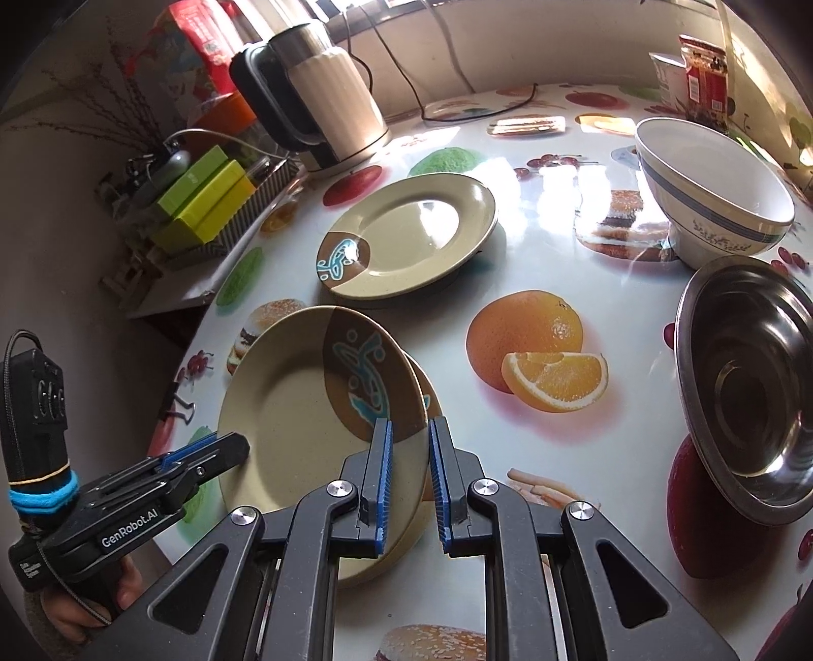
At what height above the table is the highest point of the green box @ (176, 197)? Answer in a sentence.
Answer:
It reaches 13.8cm.
